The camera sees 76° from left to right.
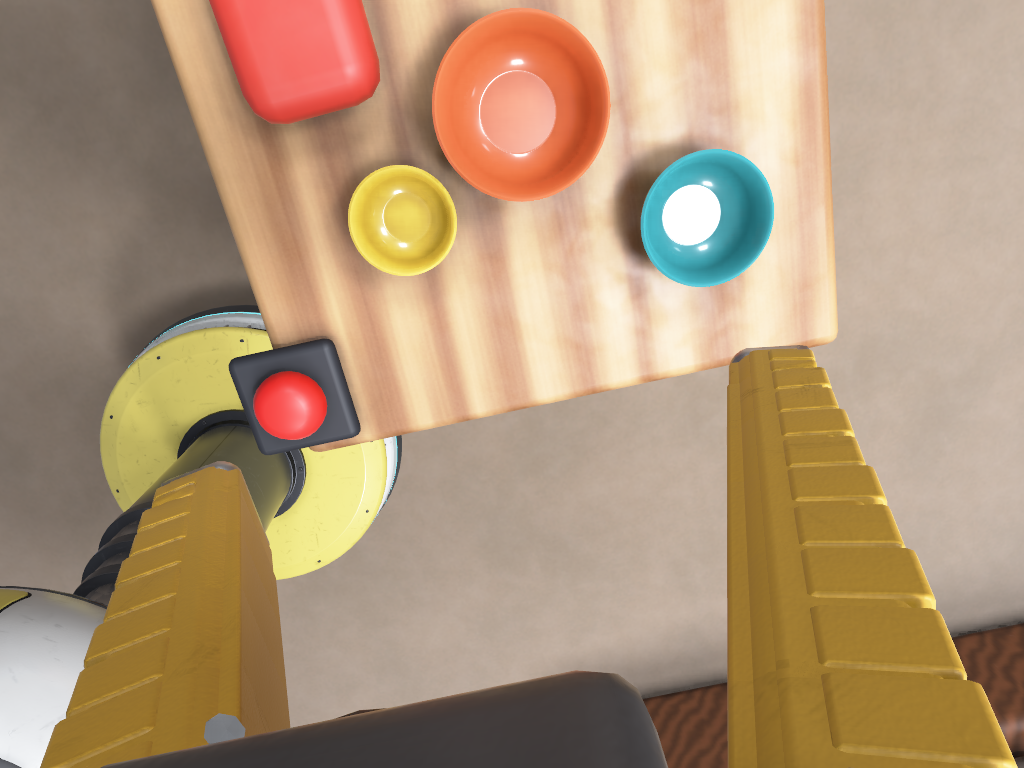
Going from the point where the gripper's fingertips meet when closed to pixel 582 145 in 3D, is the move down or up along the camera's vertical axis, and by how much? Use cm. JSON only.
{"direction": "up", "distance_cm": 16.1}

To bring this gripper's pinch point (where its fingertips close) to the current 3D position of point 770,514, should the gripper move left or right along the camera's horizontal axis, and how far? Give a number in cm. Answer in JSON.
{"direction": "right", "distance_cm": 4.3}

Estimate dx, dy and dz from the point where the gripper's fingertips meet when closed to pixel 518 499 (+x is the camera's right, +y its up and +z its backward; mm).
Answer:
(19, -226, -1220)

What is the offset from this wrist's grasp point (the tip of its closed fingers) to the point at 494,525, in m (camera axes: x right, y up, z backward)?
(-0.032, -0.285, -1.239)

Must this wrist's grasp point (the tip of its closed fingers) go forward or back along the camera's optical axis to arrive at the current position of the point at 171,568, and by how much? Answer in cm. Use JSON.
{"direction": "back", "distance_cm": 5.1}

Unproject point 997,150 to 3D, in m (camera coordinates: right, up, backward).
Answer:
(0.882, 0.424, -1.193)

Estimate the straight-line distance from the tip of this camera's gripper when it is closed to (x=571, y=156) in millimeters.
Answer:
284

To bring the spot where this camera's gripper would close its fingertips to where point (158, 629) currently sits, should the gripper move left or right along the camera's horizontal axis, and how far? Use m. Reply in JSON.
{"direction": "left", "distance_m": 0.048}

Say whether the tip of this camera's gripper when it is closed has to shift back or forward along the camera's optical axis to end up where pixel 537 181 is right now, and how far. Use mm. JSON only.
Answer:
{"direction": "forward", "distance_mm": 235}

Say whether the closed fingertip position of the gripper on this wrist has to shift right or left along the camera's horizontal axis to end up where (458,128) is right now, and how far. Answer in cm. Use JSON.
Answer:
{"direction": "left", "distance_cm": 2.7}

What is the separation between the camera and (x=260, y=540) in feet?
0.503

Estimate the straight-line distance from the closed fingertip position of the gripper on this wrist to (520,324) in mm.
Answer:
296

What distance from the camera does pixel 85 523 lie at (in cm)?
136.1

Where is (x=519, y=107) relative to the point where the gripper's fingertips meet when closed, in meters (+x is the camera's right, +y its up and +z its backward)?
(0.010, 0.188, -0.237)

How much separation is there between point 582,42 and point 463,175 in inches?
3.77

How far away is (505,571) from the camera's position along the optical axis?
1.447 meters

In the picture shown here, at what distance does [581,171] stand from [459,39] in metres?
0.096

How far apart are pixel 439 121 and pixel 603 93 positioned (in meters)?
0.093

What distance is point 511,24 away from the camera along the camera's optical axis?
364 mm

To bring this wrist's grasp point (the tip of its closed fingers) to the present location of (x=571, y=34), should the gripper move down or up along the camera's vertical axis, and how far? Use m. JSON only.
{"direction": "up", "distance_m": 0.208}
